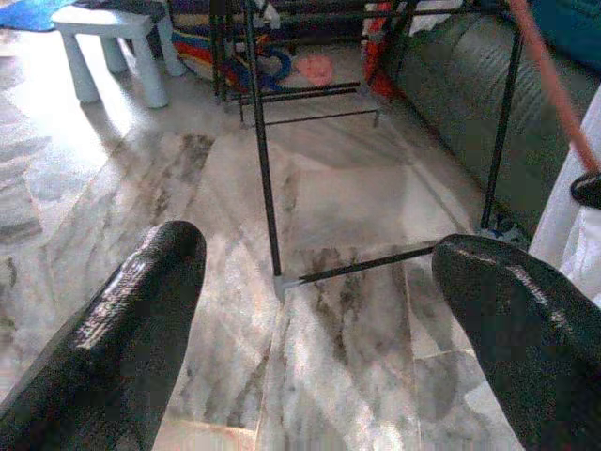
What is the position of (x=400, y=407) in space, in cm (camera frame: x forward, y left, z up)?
(74.4, -18.9, -35.6)

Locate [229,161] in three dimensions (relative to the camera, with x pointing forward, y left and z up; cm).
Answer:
(118.3, 23.0, 19.7)

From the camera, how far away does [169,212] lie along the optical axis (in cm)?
103.6

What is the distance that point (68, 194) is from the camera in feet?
3.489

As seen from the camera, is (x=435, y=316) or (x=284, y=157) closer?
(x=435, y=316)

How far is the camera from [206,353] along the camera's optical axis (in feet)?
2.596

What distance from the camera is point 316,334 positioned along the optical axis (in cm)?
83.1

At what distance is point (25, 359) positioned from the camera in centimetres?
76.7

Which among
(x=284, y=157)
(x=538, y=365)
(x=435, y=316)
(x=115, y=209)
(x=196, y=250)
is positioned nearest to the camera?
(x=538, y=365)

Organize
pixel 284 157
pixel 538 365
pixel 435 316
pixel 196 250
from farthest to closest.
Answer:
pixel 284 157 > pixel 435 316 > pixel 196 250 > pixel 538 365

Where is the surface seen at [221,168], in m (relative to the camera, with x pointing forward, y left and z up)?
(1.159, 0.251, 0.171)

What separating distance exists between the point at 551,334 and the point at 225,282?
2.882 feet

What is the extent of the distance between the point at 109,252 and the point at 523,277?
3.339 feet

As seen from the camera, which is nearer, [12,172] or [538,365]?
[538,365]

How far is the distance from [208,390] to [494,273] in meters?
0.771

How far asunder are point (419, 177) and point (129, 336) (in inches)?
47.18

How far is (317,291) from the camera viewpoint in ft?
2.947

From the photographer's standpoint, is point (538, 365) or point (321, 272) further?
point (321, 272)

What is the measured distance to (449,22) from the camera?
3.474 ft

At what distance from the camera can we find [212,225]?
3.323 ft

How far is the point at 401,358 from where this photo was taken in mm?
806

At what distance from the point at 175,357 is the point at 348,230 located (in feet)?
3.135
